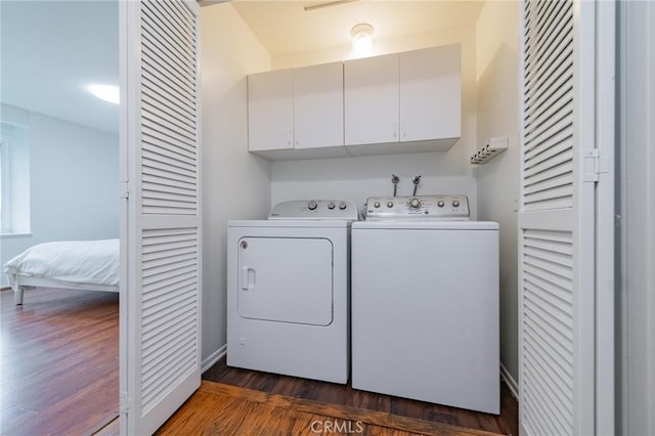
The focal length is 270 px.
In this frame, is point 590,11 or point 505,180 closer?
point 590,11

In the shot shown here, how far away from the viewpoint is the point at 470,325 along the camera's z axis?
1.34 metres

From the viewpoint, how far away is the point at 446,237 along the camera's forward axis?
137 cm

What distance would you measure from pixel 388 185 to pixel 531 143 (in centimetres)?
127

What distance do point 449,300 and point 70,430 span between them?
1884mm

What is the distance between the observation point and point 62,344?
2.12 meters

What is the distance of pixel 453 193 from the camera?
2.15 meters

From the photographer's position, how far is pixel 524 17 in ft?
3.60

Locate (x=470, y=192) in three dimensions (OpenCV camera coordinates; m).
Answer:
(1.14, -0.20, 2.15)

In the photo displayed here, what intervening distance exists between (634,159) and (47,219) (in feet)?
19.8

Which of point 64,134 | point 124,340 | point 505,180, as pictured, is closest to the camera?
point 124,340

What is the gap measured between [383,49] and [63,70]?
3273mm

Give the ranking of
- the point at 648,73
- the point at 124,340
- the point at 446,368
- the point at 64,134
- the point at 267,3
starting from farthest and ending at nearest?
the point at 64,134 → the point at 267,3 → the point at 446,368 → the point at 124,340 → the point at 648,73

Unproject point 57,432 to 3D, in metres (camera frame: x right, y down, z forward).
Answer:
(-1.22, 0.97, 1.22)

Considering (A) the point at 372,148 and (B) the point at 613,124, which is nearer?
(B) the point at 613,124

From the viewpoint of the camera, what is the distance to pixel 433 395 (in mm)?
1378

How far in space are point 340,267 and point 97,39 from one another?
2.87 metres

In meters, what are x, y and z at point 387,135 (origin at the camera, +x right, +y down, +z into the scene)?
(0.42, -0.58, 1.91)

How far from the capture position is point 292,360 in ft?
5.32

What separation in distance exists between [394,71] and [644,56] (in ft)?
4.60

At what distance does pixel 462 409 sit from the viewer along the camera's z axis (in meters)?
1.36

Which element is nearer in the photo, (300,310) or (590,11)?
(590,11)

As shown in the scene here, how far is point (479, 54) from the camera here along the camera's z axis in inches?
81.3
